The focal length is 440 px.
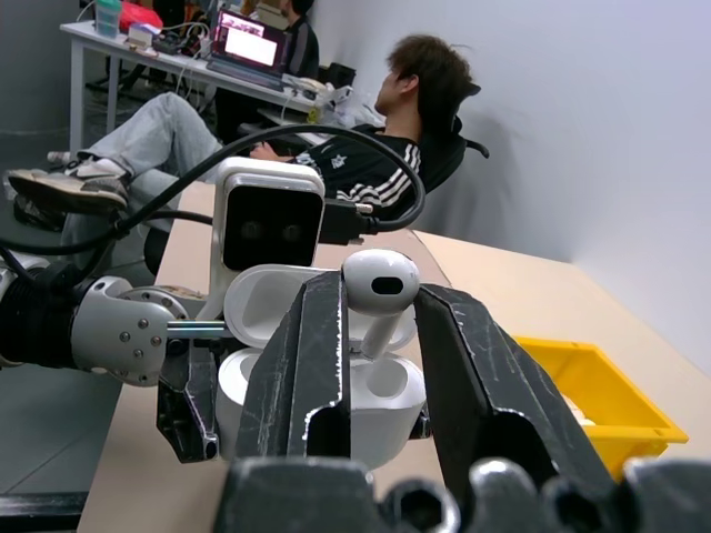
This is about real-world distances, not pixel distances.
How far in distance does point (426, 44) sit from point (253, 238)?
1.040 meters

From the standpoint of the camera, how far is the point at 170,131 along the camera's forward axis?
121.7cm

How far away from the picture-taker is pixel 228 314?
0.154m

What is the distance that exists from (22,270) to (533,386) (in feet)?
0.877

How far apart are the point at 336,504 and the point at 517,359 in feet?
0.125

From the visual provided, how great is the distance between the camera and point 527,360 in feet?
0.226

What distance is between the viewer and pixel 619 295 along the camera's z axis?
80.5 cm

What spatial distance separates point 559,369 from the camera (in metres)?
0.450

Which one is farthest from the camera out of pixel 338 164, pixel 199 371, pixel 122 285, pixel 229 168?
pixel 338 164

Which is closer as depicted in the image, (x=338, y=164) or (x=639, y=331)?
(x=639, y=331)

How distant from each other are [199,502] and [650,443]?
0.340m

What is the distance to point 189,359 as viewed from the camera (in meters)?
0.154

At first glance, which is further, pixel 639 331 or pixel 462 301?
pixel 639 331

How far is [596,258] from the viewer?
0.866m

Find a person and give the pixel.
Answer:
(377, 133)

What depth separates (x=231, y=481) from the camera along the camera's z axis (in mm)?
46

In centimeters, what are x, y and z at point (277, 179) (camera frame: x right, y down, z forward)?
(-3.0, -3.6, 18.6)

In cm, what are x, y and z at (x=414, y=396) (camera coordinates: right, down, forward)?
(2.0, 3.9, 13.1)

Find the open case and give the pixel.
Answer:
(390, 390)
